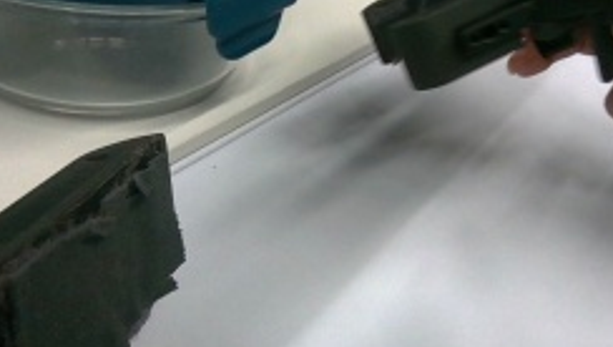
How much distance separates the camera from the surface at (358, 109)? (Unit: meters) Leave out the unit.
0.289
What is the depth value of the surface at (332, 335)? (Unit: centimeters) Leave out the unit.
19.6
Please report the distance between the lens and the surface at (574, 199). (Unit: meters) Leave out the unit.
0.268
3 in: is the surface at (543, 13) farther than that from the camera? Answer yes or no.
Yes.
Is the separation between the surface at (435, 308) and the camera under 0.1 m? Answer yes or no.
No.
